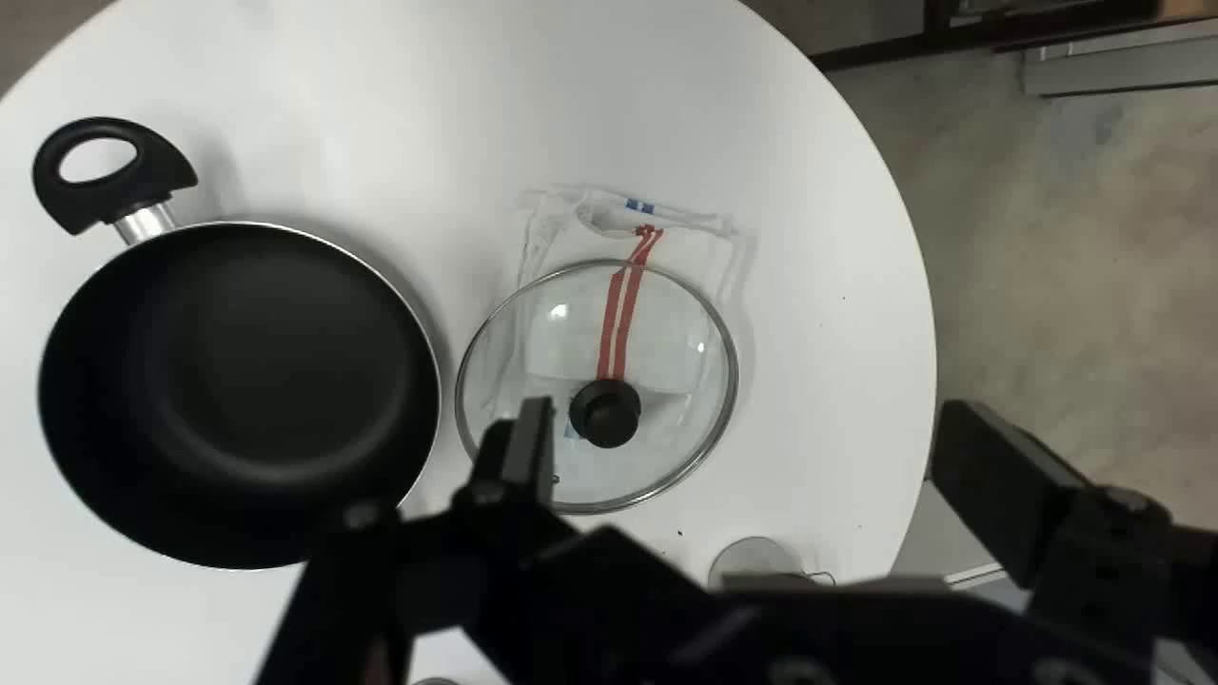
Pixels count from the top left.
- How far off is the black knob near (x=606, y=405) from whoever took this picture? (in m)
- roughly 0.58 m
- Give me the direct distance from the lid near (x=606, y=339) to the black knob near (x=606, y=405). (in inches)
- roughly 2 in
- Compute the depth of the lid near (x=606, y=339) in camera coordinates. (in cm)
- roughly 59 cm
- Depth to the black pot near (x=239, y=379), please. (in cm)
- roughly 56 cm
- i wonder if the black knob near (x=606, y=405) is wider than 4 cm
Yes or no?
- yes
